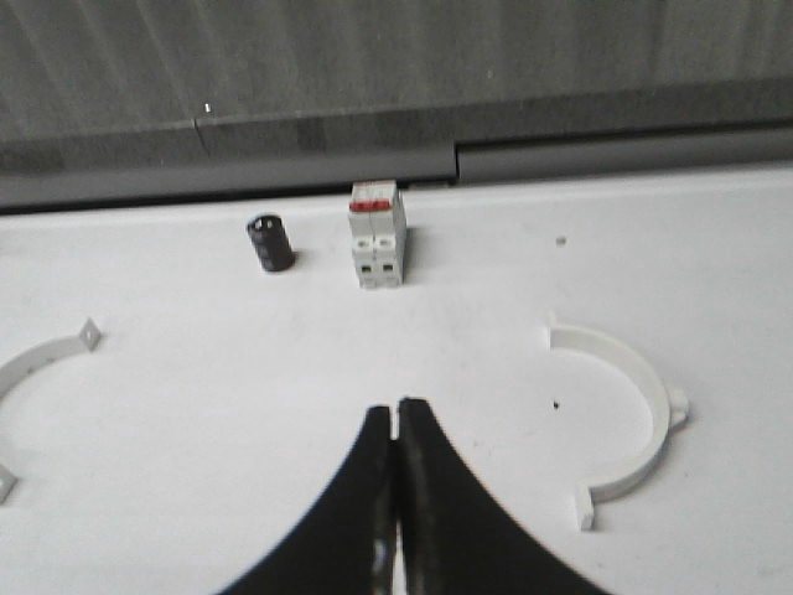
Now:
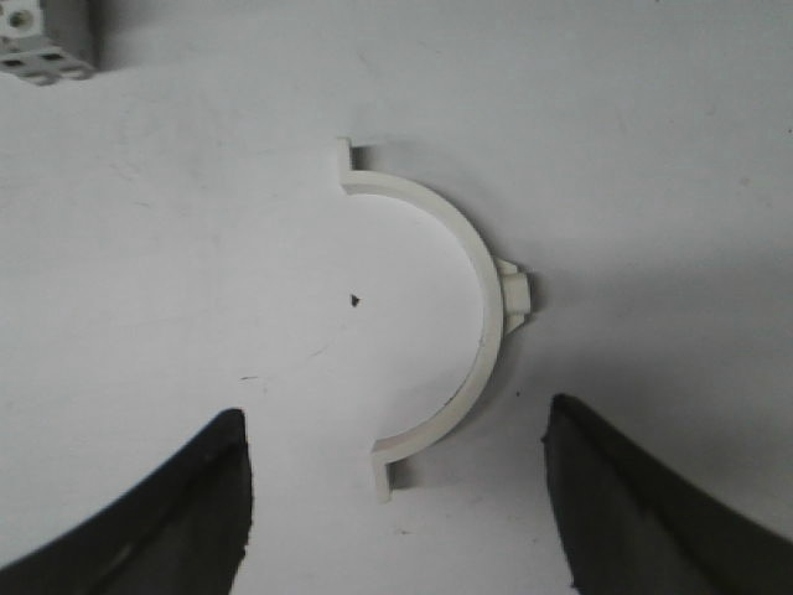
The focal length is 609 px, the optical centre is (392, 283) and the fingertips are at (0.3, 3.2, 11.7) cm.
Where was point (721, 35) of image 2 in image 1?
out of view
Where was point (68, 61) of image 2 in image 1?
[393, 273]
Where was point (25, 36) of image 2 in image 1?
[384, 250]
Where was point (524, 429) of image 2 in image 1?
[695, 499]
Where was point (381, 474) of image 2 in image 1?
[583, 498]
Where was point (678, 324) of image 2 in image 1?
out of view
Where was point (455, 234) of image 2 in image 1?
[627, 374]
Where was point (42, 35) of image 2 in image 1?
[393, 250]
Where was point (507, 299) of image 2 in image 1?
[672, 398]
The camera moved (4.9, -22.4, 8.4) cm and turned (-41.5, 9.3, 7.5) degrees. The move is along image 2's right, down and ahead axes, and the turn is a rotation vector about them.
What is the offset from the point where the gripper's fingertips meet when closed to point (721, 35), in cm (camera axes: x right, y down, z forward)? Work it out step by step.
In image 1: out of view, so can't triangulate
Depth by eye ≈ 27.0 cm
Right of the camera ≈ 14.4 cm
Down from the camera ≈ -10.9 cm
From the fingertips = (right, down, depth) − fingertips = (14.4, -10.9, 27.0) − (0.3, 3.2, 11.7) = (14.1, -14.1, 15.3) cm
Between the fingers? no
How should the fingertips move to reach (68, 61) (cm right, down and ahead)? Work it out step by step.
In image 1: (393, 273)
Lens distortion: small
Corrected for the turn = (393, 273) rotated by (41.5, -9.3, -7.5) degrees = (231, -270)
Disparity in y = -270 − 61 = -331 px
Pixels from centre = -270 − 283 = -553 px
Depth = (focal length × move down − pixels from centre × move ahead) / disparity = (609 × (-22.4) − (-553) × 8.4) / (-331) = (-13641.6 − (-4645.2)) / (-331) = -8996.4 / (-331) = 27.2 cm
Right of the camera ≈ -14.3 cm
Down from the camera ≈ -9.8 cm
From the fingertips = (right, down, depth) − fingertips = (-14.3, -9.8, 27.2) − (0.3, 3.2, 11.7) = (-14.6, -13.0, 15.5) cm
Between the fingers? no
